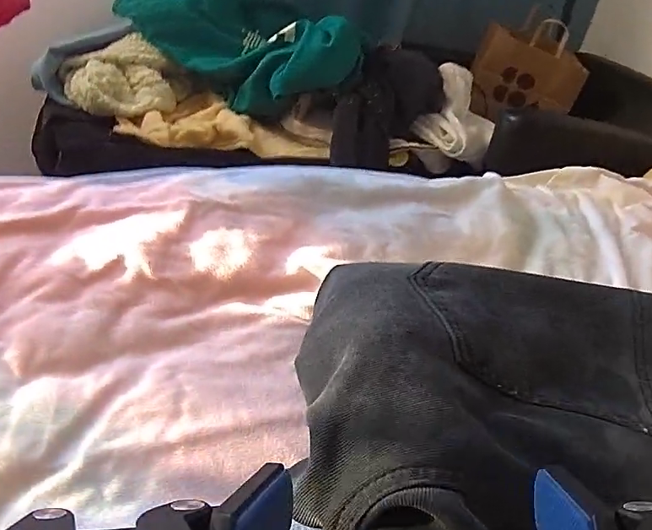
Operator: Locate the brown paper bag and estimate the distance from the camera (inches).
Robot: (x=528, y=68), 63.7 inches
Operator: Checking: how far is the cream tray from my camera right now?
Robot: not in this picture
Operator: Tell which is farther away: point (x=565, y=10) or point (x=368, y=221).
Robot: point (x=565, y=10)
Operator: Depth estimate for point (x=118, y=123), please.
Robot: 49.9 inches
